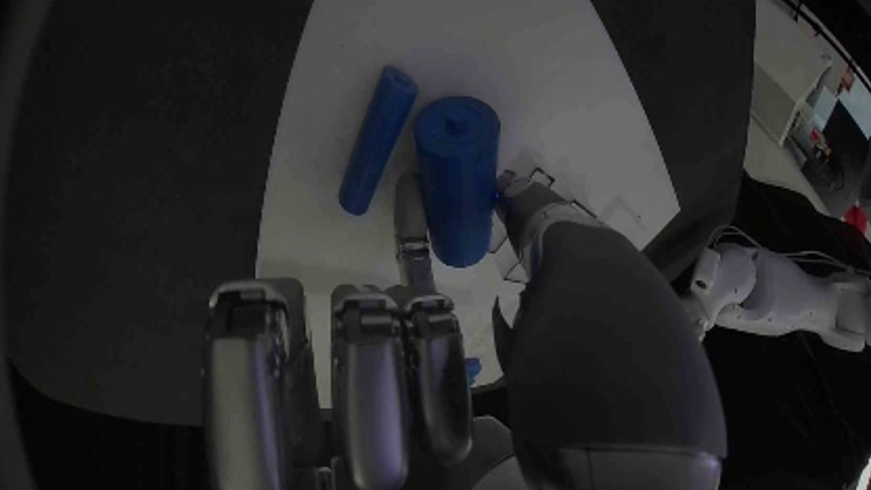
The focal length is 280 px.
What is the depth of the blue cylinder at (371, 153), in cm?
9.3
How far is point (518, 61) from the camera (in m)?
0.11
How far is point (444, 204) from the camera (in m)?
0.11
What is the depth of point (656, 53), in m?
0.13
